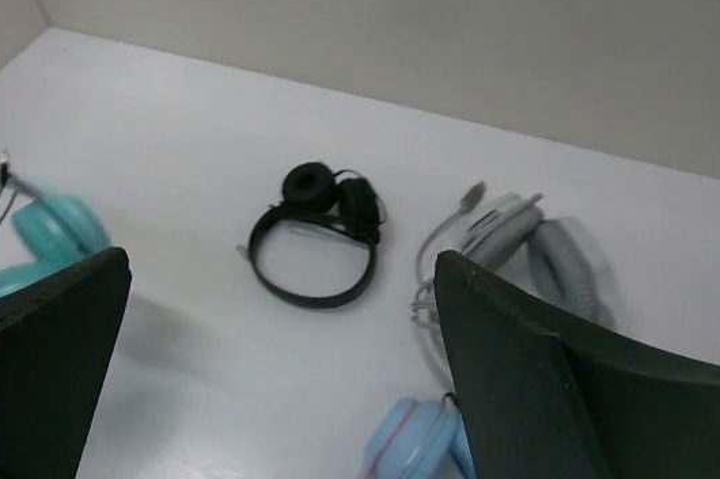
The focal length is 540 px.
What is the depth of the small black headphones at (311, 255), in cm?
63.4
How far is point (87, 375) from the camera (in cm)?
12.2
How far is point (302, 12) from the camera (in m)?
0.718
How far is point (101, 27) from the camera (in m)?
0.898
